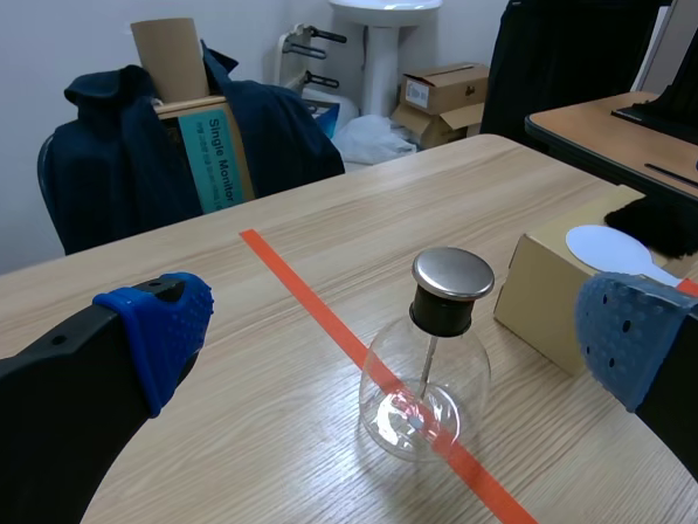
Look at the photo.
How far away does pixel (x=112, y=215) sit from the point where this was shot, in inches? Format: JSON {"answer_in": 23.7}
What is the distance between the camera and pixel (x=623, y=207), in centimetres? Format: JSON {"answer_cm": 43.1}
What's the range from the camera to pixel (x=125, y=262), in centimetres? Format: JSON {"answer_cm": 51.1}
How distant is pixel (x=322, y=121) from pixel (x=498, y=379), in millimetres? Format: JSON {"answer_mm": 2092}
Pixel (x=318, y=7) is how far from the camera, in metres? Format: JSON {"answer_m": 2.371}
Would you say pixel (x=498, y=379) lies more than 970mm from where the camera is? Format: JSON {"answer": false}
